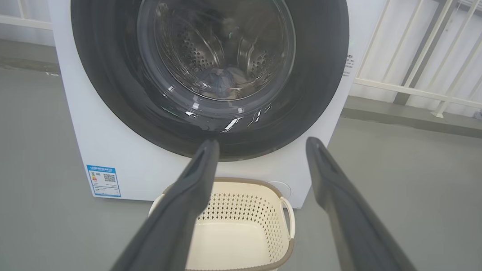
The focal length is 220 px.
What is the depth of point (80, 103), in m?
0.405
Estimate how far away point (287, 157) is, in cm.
53.2
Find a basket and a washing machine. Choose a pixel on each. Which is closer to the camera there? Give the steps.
Basket: pixel (243, 241), depth ≈ 53.3 cm
Washing machine: pixel (213, 37), depth ≈ 42.7 cm
Comparison: 42.7 < 53.3
Closer to the camera: washing machine
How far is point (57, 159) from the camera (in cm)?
61.4
